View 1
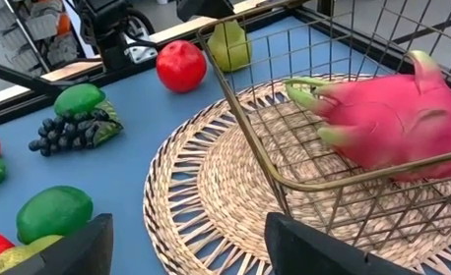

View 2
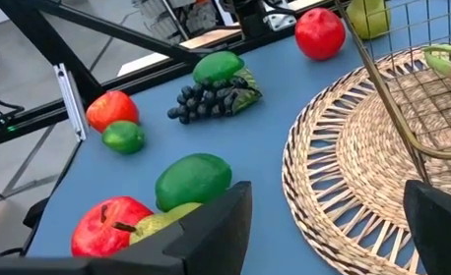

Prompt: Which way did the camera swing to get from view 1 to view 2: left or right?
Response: Left.

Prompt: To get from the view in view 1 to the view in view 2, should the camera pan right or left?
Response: Left.

